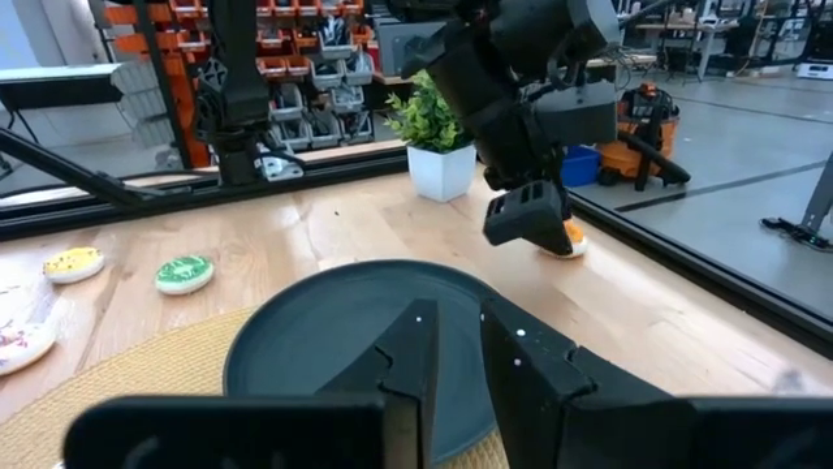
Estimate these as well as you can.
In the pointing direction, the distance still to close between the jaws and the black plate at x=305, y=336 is 17 centimetres.
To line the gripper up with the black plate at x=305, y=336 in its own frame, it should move 9 centimetres left and 12 centimetres down.
